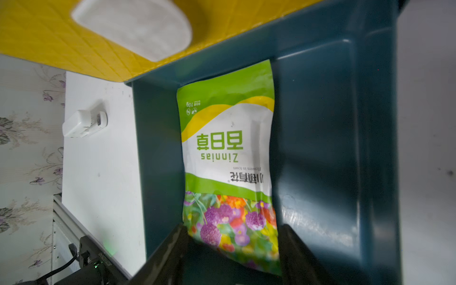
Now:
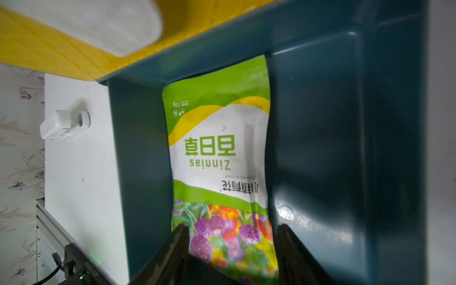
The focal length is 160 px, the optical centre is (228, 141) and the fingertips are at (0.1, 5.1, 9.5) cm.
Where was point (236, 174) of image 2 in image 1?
[243, 166]
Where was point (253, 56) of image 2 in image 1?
[259, 61]
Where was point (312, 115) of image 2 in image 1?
[312, 112]
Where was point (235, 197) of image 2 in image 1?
[242, 187]
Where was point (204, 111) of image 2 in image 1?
[214, 110]
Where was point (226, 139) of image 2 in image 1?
[235, 134]
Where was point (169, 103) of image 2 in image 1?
[183, 103]
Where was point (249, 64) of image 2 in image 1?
[255, 67]
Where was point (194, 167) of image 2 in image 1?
[205, 160]
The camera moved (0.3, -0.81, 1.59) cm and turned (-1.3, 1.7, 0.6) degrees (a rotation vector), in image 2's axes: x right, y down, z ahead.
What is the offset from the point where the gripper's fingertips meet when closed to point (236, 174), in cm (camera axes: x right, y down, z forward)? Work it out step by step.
Match in image 1: (243, 166)
Lens distortion: small
Without the rotation = (243, 166) rotated by (1.3, -1.7, -0.6) degrees = (238, 162)
Disparity in y = 162 − 174 = -12 px
Pixels from centre = 162 − 141 = 21 px
Depth = (focal length × move down − pixels from centre × move ahead) ÷ disparity = (160 × (-0.81) − 21 × 1.59) ÷ (-12) = (-129.6 − 33.39) ÷ (-12) = -162.99 ÷ (-12) = 13.6 cm
Right of the camera ≈ 0.7 cm
Down from the camera ≈ 2.6 cm
From the fingertips = (right, down, depth) − fingertips = (0.7, 2.6, 13.6) − (0.1, 5.1, 9.5) = (0.6, -2.5, 4.1) cm
Between the fingers? no
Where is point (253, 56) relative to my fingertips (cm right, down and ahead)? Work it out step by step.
Match in image 1: (259, 61)
Lens distortion: small
Without the rotation = (259, 61) rotated by (1.3, -1.7, -0.6) degrees = (254, 57)
Disparity in x = 254 − 253 = 1 px, too small to triangulate
Estimated depth ≈ 12.6 cm
Right of the camera ≈ 1.9 cm
Down from the camera ≈ -6.3 cm
From the fingertips = (right, down, depth) − fingertips = (1.9, -6.3, 12.6) − (0.1, 5.1, 9.5) = (1.8, -11.4, 3.1) cm
Between the fingers? no
